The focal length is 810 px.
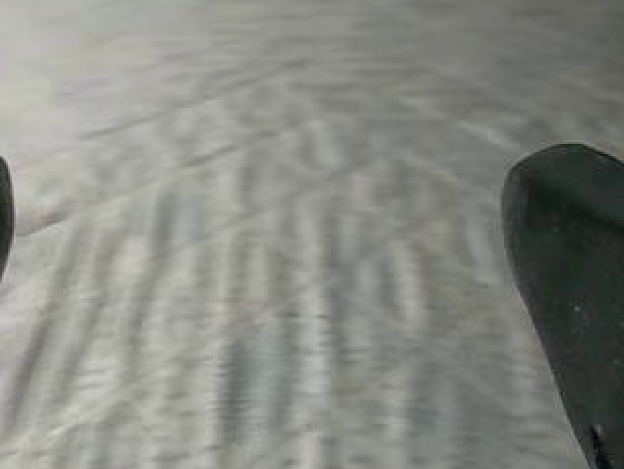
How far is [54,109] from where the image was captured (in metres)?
0.811

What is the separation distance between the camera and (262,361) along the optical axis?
0.578 meters

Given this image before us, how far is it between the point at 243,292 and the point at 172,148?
0.207 m

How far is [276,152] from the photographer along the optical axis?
0.777m

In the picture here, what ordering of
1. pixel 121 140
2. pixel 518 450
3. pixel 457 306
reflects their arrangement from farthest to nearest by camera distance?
pixel 121 140 > pixel 457 306 > pixel 518 450

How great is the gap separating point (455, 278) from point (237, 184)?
0.212 meters

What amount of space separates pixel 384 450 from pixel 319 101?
1.405 ft

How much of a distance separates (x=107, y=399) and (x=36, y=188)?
252 mm

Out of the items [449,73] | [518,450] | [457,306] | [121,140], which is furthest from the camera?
[449,73]

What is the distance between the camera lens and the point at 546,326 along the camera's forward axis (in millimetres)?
98

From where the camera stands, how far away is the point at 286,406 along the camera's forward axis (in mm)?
551

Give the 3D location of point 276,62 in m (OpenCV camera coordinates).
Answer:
(-0.042, -0.201, 0.917)

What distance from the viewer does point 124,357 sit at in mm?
568

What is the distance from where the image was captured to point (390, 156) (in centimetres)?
78.9

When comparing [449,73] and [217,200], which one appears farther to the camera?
[449,73]

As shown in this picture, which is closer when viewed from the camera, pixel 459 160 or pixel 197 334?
pixel 197 334

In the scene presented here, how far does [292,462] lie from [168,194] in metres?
0.287

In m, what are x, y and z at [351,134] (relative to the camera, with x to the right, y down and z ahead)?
(0.038, -0.101, 0.811)

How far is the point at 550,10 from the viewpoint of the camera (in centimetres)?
106.9

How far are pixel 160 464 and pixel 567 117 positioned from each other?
0.577 metres

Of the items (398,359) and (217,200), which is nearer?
(398,359)

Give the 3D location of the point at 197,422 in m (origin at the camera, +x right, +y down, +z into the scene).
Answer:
(-0.076, 0.122, 0.533)

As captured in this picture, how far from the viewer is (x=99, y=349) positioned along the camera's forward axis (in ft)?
1.876
